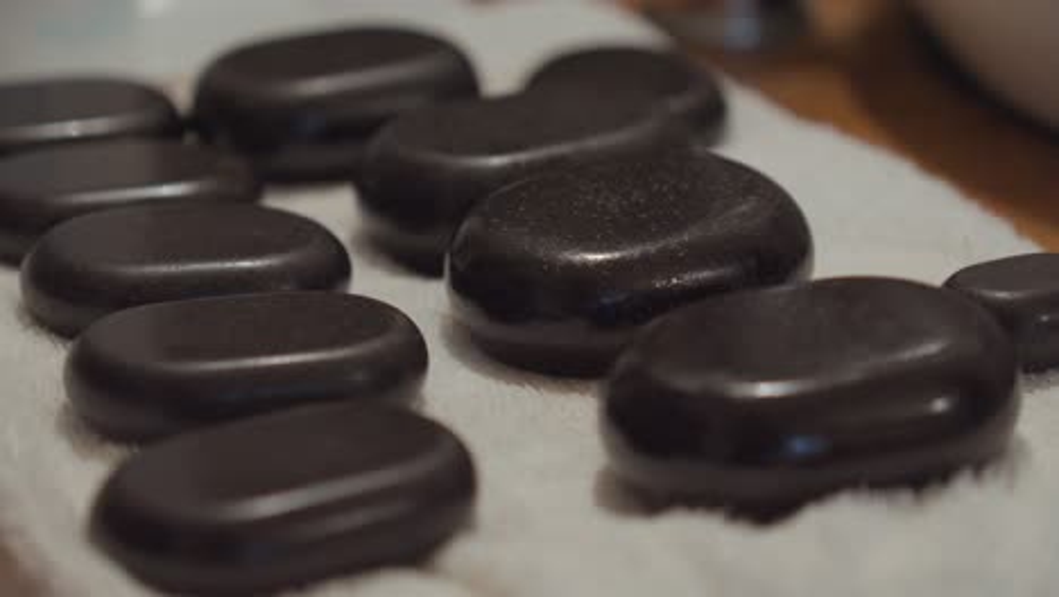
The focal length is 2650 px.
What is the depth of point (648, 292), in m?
0.536
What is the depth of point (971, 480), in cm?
49.2
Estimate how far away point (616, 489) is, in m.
0.505
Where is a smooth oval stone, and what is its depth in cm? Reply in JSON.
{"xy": [811, 392], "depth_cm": 48.1}
